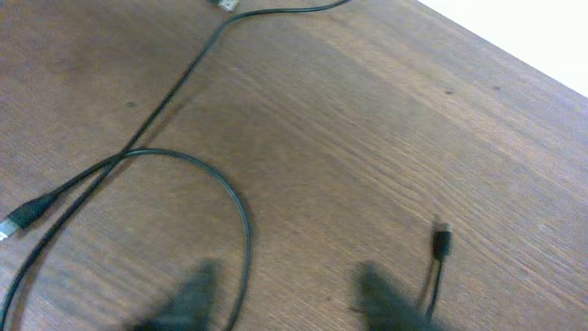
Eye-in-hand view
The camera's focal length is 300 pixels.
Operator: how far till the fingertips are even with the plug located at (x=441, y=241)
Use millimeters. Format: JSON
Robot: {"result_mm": 98}
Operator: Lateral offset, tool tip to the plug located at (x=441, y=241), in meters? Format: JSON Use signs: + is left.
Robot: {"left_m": -0.106}
